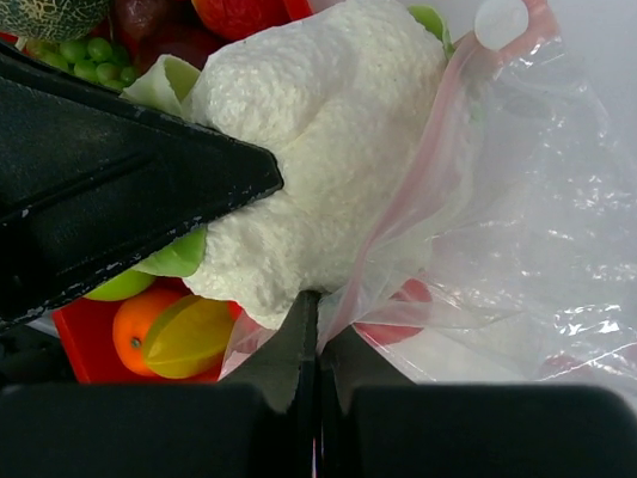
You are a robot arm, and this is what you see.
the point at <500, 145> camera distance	31.9 cm
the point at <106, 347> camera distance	39.7 cm
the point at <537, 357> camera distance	33.2 cm
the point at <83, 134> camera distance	11.7 cm
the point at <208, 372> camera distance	34.9 cm
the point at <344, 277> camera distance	16.2 cm
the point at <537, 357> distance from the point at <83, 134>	32.4 cm
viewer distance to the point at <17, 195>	11.5 cm
